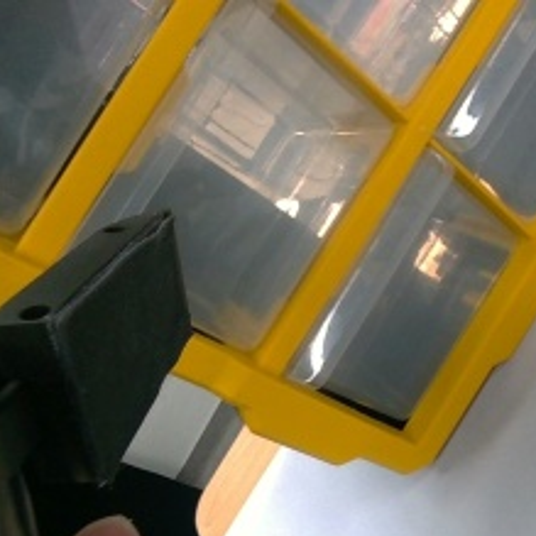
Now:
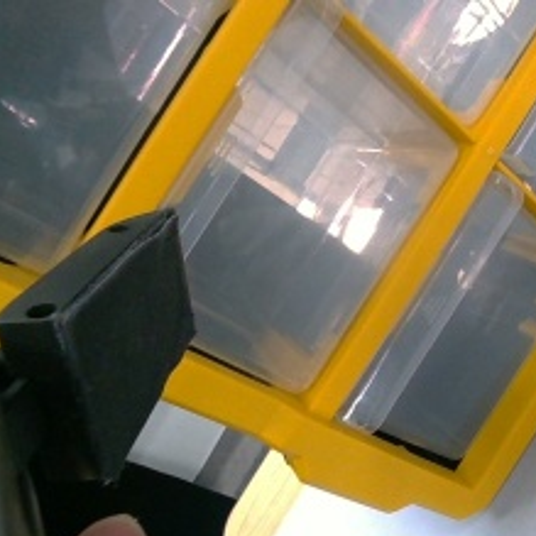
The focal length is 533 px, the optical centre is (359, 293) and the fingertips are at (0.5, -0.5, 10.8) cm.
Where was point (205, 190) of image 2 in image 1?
[153, 160]
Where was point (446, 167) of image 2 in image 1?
[382, 144]
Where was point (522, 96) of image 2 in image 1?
[452, 79]
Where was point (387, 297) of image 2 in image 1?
[329, 262]
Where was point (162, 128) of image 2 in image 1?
[114, 104]
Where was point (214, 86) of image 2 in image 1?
[161, 65]
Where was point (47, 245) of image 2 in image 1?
[10, 210]
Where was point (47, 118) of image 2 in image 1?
[11, 97]
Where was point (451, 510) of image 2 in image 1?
[397, 465]
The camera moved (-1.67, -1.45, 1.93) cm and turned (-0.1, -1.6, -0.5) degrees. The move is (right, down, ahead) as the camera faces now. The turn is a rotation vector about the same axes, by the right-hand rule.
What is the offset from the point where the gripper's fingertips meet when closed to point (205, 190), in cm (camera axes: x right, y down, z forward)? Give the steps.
Match in image 1: (153, 160)
Lens distortion: small
With the camera's turn undone = (153, 160) rotated by (0.1, 1.6, 0.5) degrees = (171, 159)
Shift in x = 171 − 205 = -34 px
Pixels from centre = 171 − 359 = -188 px
Depth = (focal length × move right − pixels from centre × move ahead) / shift = (533 × (-1.67) − (-188) × 1.93) / (-34) = (-890.11 − (-362.84)) / (-34) = -527.27 / (-34) = 15.5 cm
Right of the camera = (x − centre x) × depth / focal length = (205 − 359) × 15.5 / 533 = -4.5 cm
Down from the camera = (y − centre y) × depth / focal length = (190 − 293) × 15.5 / 533 = -3.0 cm
Offset = (right, down, depth) − fingertips = (-4.5, -3.0, 15.5) − (0.5, -0.5, 10.8) = (-5.0, -2.5, 4.7) cm
Would the fingertips close on that exact spot? no
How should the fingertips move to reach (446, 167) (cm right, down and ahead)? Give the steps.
Match in image 1: (382, 144)
Lens distortion: small
With the camera's turn undone = (382, 144) rotated by (0.1, 1.6, 0.5) degrees = (398, 143)
Shift in x = 398 − 446 = -48 px
Pixels from centre = 398 − 359 = 39 px
Depth = (focal length × move right − pixels from centre × move ahead) / shift = (533 × (-1.67) − 39 × 1.93) / (-48) = (-890.11 − 75.27) / (-48) = -965.38 / (-48) = 20.1 cm
Right of the camera = (x − centre x) × depth / focal length = (446 − 359) × 20.1 / 533 = 3.3 cm
Down from the camera = (y − centre y) × depth / focal length = (167 − 293) × 20.1 / 533 = -4.8 cm
Offset = (right, down, depth) − fingertips = (3.3, -4.8, 20.1) − (0.5, -0.5, 10.8) = (2.8, -4.3, 9.3) cm
Would the fingertips close on that exact spot? no
